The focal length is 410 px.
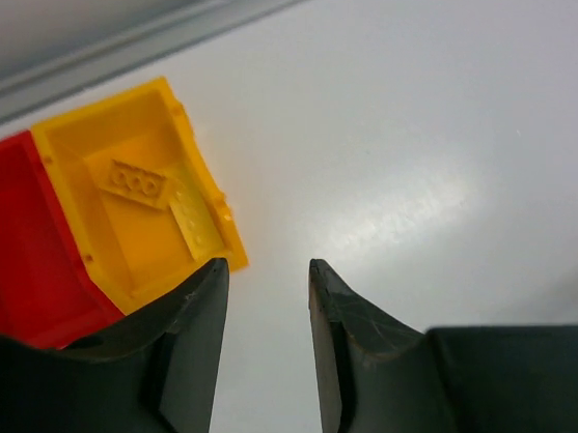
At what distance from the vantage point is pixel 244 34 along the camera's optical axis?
42.9 centimetres

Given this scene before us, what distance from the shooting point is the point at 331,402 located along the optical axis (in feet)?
0.26

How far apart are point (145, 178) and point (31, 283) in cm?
14.7

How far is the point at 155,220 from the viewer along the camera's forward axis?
39.1cm

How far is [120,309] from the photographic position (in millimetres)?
334

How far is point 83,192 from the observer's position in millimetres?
352

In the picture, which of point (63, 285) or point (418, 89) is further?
point (418, 89)

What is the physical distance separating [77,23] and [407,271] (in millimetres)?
423

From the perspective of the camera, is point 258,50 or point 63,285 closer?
point 63,285

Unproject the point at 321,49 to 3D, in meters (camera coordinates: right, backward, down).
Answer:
(0.034, -0.433, -0.178)

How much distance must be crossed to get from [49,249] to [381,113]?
0.36m

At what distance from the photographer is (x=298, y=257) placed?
0.40m

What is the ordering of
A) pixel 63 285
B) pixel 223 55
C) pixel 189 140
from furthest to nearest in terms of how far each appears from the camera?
pixel 223 55, pixel 63 285, pixel 189 140

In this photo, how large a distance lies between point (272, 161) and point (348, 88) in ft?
0.37

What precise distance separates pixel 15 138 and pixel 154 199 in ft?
0.39

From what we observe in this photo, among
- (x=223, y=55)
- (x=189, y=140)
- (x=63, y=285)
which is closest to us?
(x=189, y=140)

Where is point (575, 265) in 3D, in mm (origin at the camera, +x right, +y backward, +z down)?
(299, -423, 51)

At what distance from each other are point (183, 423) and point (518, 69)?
0.50 metres

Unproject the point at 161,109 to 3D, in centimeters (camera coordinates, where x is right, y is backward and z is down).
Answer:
(-11.6, -36.8, -9.8)

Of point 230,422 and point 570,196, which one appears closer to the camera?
point 230,422

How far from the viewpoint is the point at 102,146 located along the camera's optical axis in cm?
39.2

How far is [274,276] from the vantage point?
1.309ft

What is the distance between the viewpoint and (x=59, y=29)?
0.41 metres
